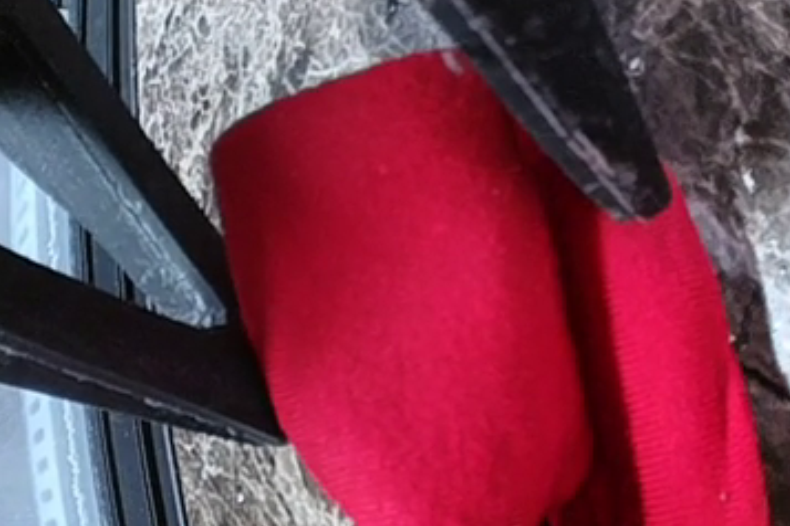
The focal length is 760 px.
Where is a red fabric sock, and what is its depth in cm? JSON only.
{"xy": [496, 359], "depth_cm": 6.9}
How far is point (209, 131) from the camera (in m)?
0.16
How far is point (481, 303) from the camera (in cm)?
7.0
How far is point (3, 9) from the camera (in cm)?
7.8
